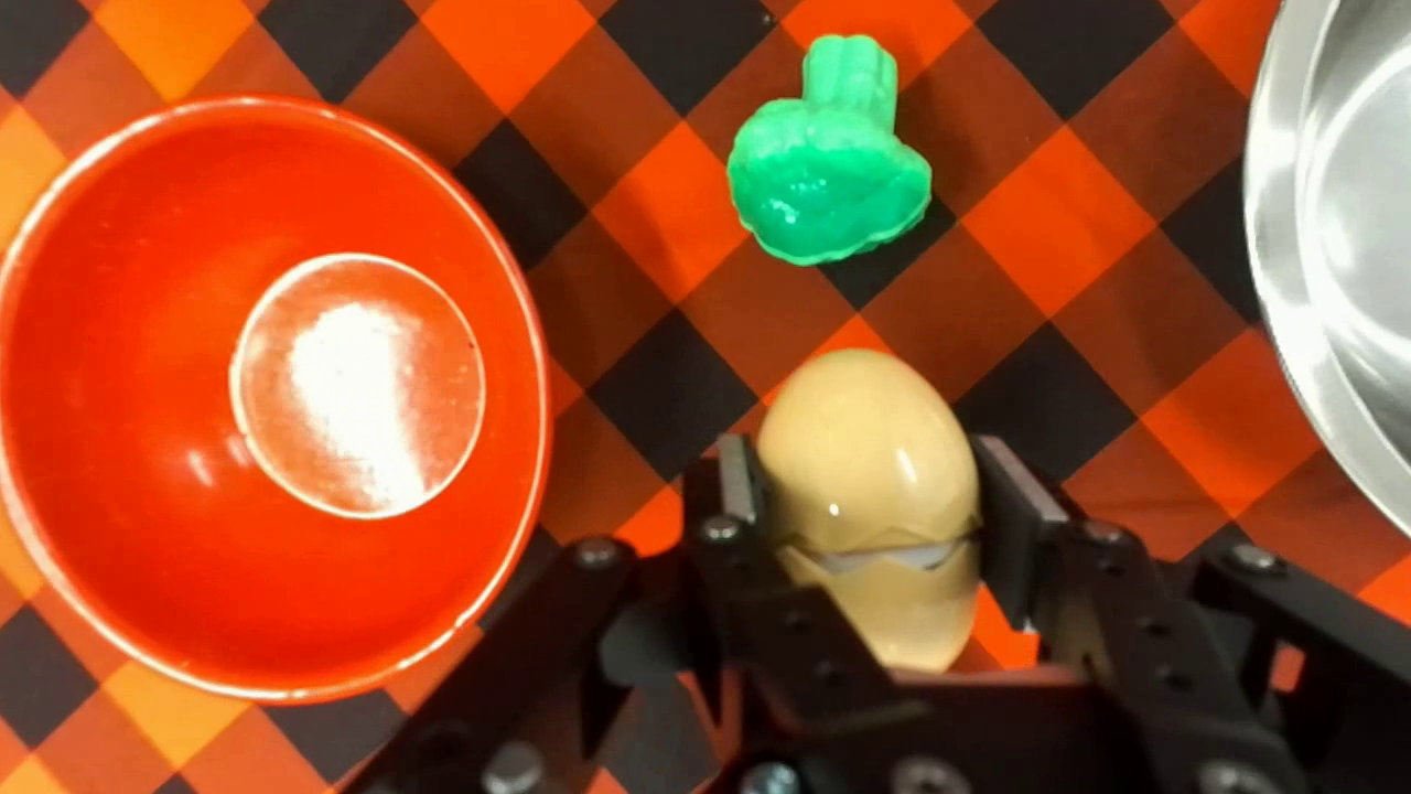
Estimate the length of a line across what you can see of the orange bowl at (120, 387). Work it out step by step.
Actual size: about 15.7 cm
Opposite edges: (275, 97), (275, 704)
Size in pixels = 704 - 97 = 607 px
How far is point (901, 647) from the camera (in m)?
0.15
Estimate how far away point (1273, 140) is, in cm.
16.2
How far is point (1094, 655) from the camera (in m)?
0.10
